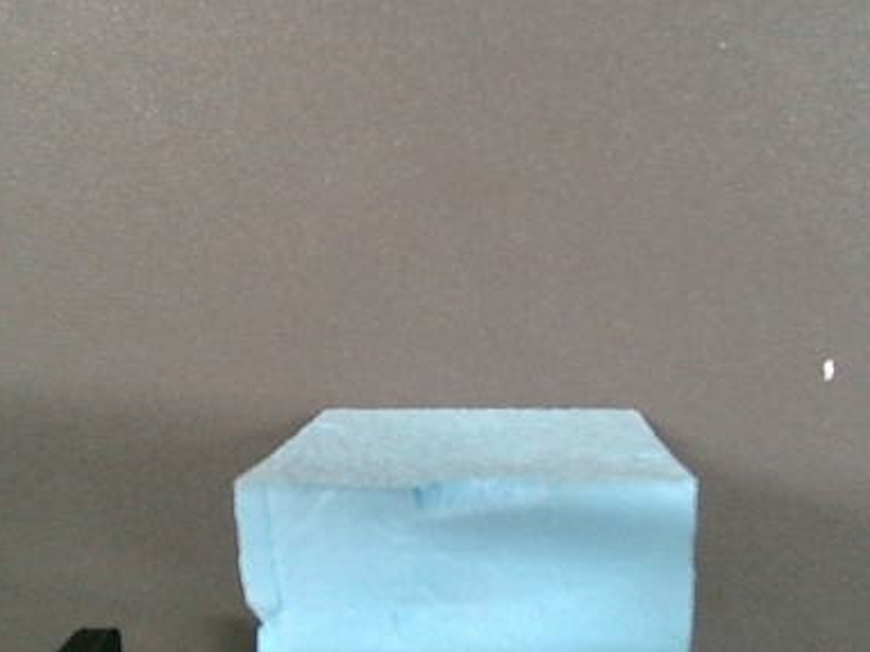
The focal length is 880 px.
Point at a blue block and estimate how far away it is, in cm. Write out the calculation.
Pixel: (466, 641)
Opposite edges: (257, 649), (689, 649)
Apparent size = 689 - 257 = 432 px
Physical size: about 5.9 cm
Depth = focal length * physical size / apparent size = 880 * 5.9 / 432 = 12.0 cm
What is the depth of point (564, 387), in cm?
16.4
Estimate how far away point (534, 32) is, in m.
0.16
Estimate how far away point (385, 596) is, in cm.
11.8
